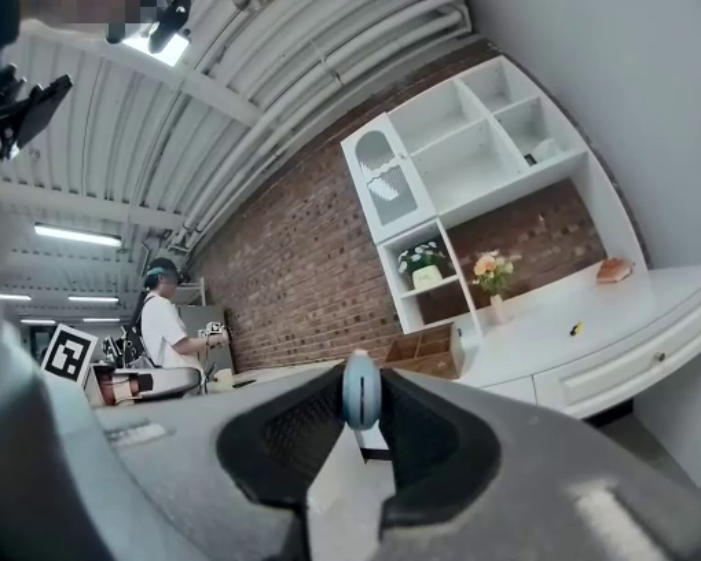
- Tell me the distance from the camera to point 279,220. (Unit: cm)
- Approximately 177.7 cm.
- Locate the wooden box with one point.
- 419,352
- If I'm looking through this camera, how far away is point 274,410, in cm?
- 6.6 cm or so.
